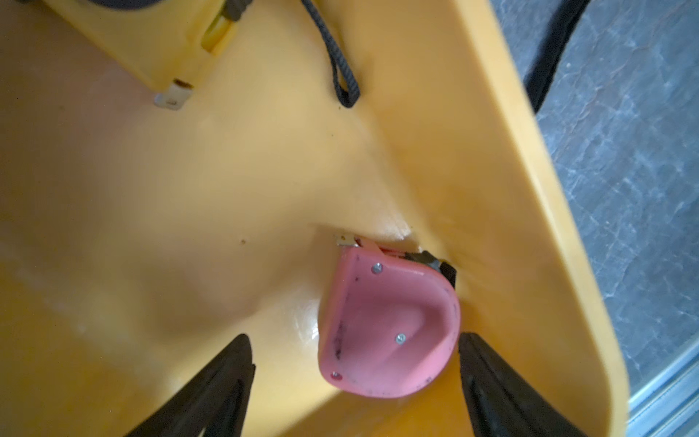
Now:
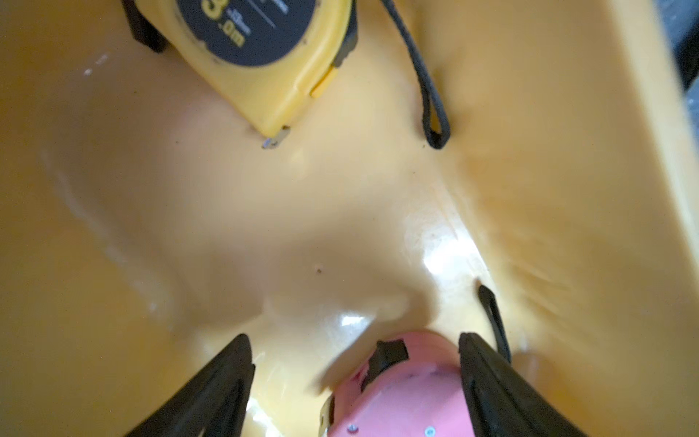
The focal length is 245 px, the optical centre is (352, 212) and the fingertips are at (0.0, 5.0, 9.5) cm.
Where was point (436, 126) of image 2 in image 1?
[343, 83]
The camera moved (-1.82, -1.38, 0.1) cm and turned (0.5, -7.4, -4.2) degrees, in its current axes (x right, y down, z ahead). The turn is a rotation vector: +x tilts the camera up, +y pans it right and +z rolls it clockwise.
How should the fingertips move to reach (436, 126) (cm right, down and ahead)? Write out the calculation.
Same point in image 1: (343, 83)
Lens distortion: small
With the camera's turn undone = (343, 83) rotated by (-0.5, 7.4, 4.2) degrees = (384, 86)
Shift in x = 384 - 436 = -52 px
Pixels from centre = 384 - 352 = 32 px
Depth = (focal length · move right - pixels from centre · move ahead) / shift = (245 · (-1.82) - 32 · 0.1) / (-52) = (-445.9 - 3.2) / (-52) = -449.1 / (-52) = 8.6 cm
Right of the camera ≈ 3.0 cm
Down from the camera ≈ -2.8 cm
Offset = (right, down, depth) - fingertips = (3.0, -2.8, 8.6) - (0.0, 5.0, 9.5) = (3.0, -7.8, -0.9) cm
Between the fingers? no
